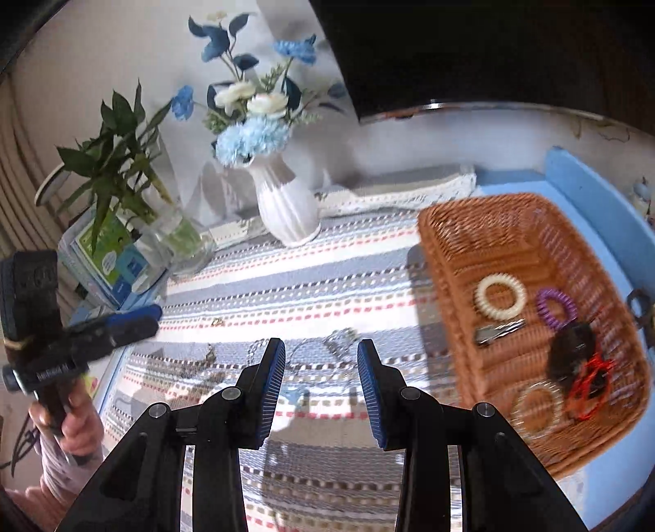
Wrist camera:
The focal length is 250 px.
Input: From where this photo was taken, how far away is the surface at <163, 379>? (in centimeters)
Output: The surface at <163, 379> sits about 32.5 cm away.
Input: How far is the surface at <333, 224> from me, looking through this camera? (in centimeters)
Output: The depth is 44.0 cm.
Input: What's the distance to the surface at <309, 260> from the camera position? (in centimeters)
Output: Somewhere near 39.5 cm.
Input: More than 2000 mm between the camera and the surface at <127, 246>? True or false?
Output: false
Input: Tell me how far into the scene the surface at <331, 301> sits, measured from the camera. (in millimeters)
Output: It's 321 mm away.
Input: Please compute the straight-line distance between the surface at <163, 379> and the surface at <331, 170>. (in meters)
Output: Looks like 0.485 m.
